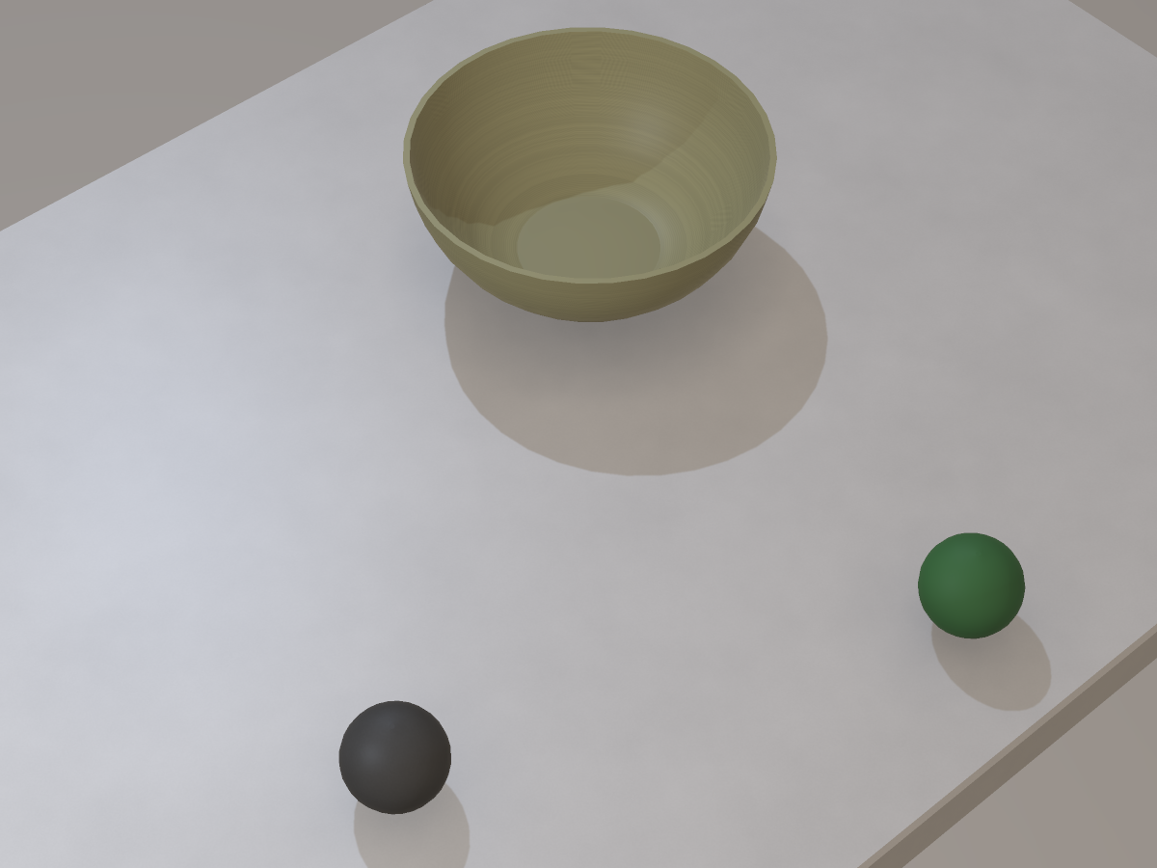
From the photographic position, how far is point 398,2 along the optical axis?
2.342 meters

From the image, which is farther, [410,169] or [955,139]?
[955,139]

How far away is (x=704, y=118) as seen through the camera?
1.096 meters

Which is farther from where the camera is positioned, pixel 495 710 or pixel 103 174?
pixel 103 174

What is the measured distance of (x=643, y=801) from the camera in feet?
2.963

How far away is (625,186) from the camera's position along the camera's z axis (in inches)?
43.90

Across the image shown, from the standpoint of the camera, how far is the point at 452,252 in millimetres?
1016

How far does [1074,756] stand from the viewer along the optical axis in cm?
177.2

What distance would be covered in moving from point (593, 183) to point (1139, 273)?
26.0cm

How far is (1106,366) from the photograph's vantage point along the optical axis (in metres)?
1.050

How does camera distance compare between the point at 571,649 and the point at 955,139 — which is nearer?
the point at 571,649

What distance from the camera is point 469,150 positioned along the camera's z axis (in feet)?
3.596

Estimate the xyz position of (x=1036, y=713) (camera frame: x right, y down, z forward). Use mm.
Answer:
(183, 111, 930)

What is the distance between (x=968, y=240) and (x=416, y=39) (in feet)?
0.996

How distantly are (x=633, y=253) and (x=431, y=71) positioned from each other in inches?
6.51

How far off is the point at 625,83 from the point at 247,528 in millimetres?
289

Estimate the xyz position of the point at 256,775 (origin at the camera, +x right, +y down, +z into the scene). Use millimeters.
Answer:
(-125, 133, 910)

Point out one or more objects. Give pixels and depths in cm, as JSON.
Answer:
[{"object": "bowl", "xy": [589, 170], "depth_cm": 111.9}]
